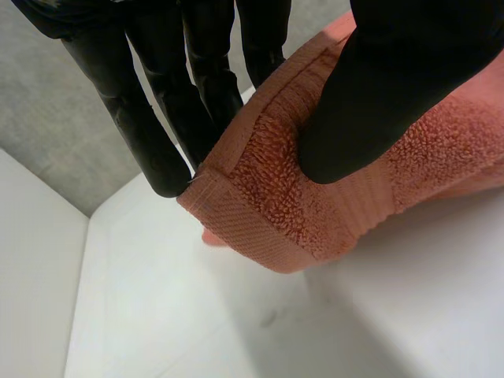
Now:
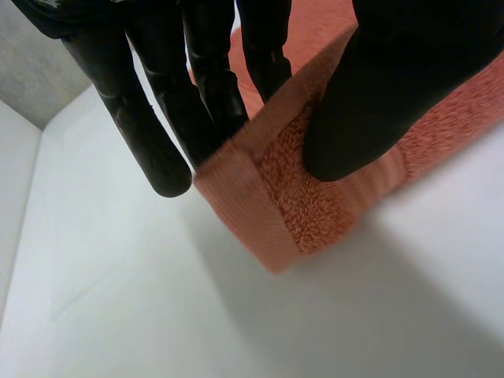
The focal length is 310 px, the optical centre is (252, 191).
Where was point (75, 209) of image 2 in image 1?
[122, 310]
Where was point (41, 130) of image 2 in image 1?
[88, 217]
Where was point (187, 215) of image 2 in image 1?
[218, 334]
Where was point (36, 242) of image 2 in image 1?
[87, 338]
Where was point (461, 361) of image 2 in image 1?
out of view
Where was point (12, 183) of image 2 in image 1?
[67, 275]
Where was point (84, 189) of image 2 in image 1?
[130, 290]
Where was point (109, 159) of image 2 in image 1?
[151, 264]
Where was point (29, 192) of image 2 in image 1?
[79, 283]
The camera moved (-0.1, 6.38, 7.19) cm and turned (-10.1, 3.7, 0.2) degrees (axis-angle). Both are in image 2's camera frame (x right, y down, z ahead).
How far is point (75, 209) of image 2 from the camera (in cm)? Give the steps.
Same point in image 1: (122, 310)
Lens distortion: small
With the camera's turn undone = (122, 310) rotated by (10.1, -3.7, -0.2) degrees = (105, 254)
Shift in y = 254 - 209 = 45 px
Pixels from centre = 254 - 191 = 63 px
Depth = (focal length · move down - pixels from centre · move ahead) / shift = (310 · 6.38 - 63 · 7.19) / 45 = (1977.8 - 452.97) / 45 = 1524.83 / 45 = 33.9 cm
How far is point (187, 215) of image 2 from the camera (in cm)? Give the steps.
Same point in image 1: (218, 334)
Lens distortion: small
With the camera's turn undone = (218, 334) rotated by (10.1, -3.7, -0.2) degrees = (201, 273)
Shift in y = 273 - 215 = 58 px
Pixels from centre = 273 - 191 = 82 px
Depth = (focal length · move down - pixels from centre · move ahead) / shift = (310 · 6.38 - 82 · 7.19) / 58 = (1977.8 - 589.58) / 58 = 1388.22 / 58 = 23.9 cm
